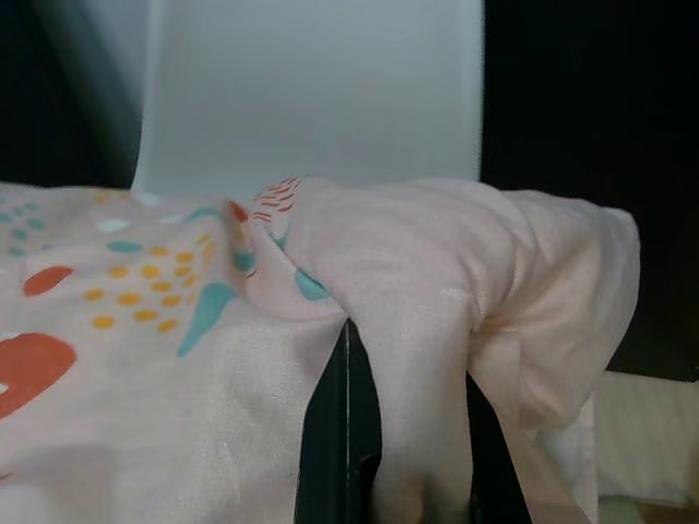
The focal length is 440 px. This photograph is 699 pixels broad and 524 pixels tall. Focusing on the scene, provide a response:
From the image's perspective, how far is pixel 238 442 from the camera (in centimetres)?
9.8

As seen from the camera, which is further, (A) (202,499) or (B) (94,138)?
(B) (94,138)

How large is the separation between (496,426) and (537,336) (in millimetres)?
67

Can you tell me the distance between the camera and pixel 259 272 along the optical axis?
154 mm

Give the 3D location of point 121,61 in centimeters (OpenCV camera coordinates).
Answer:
(-42.1, -36.0, 81.1)

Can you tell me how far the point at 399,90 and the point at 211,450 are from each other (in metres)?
0.438

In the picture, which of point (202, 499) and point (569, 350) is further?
point (569, 350)

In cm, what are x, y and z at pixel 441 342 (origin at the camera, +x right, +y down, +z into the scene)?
(1.5, 1.4, 7.4)

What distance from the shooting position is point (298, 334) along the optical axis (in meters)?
0.110

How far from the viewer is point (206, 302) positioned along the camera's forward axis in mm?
144

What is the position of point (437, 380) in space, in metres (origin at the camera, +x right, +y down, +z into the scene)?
(0.014, 0.020, 0.072)

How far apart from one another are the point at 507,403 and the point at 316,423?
0.066 m

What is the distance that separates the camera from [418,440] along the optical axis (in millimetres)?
68

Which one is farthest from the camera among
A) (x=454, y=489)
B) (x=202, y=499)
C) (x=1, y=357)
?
(x=1, y=357)

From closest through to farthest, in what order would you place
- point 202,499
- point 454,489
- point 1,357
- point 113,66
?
1. point 454,489
2. point 202,499
3. point 1,357
4. point 113,66

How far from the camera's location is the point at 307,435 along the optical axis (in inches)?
2.85

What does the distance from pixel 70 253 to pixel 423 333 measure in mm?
165

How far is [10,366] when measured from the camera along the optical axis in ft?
0.428

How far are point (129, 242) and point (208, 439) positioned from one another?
113 mm

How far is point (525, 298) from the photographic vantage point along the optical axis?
12.0cm

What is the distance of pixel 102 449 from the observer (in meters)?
0.111

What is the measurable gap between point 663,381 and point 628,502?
301mm
